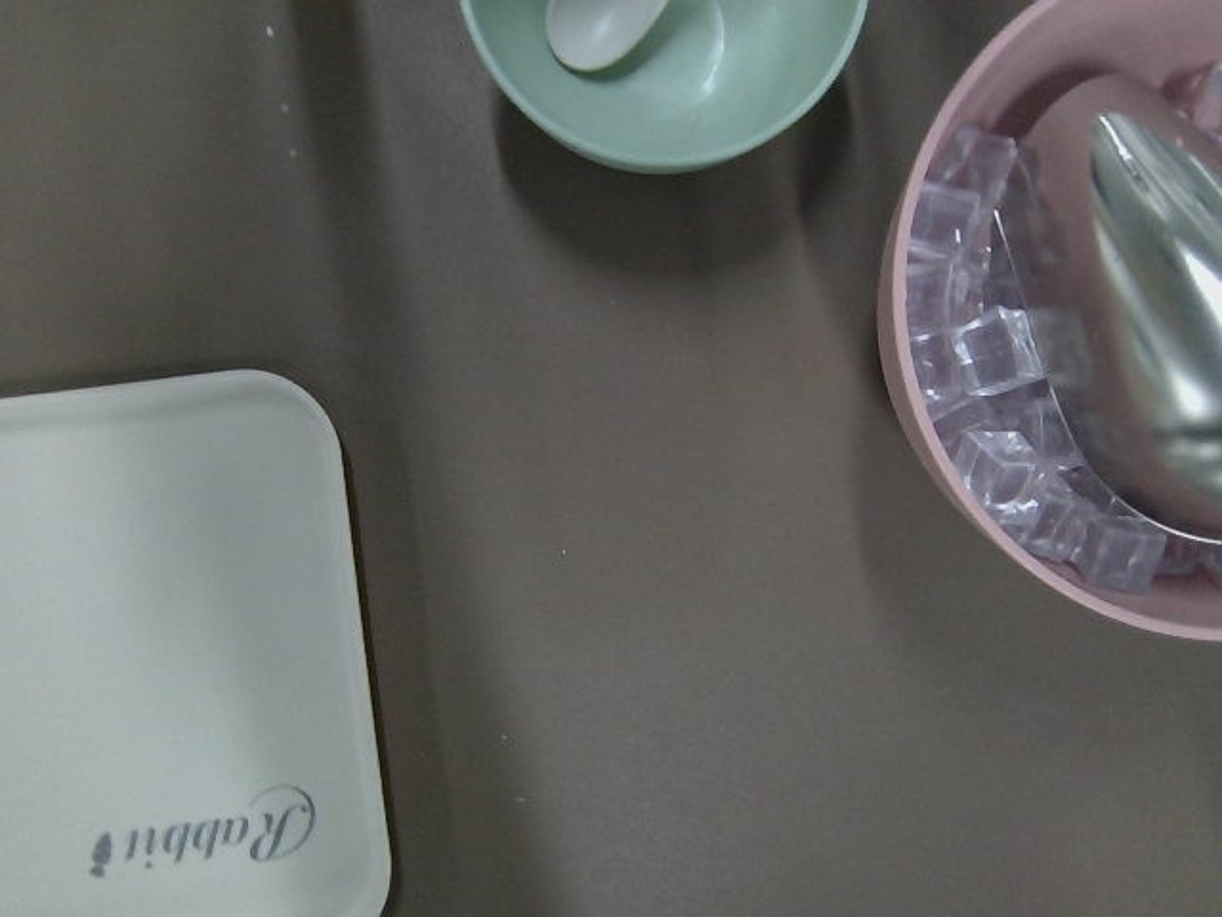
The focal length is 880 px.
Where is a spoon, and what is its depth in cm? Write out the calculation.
Position in the image: (592, 33)
Endpoints: (547, 35), (644, 35)
Size in the image = 644 - 547 = 97 px
Physical size ≈ 3.6 cm
Distance = focal length × physical size / size in the image = 880 × 3.6 / 97 = 32.7 cm
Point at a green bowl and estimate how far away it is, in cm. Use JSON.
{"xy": [728, 71], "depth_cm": 33.2}
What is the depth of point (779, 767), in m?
0.343
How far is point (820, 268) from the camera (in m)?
0.342
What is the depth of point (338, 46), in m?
0.339
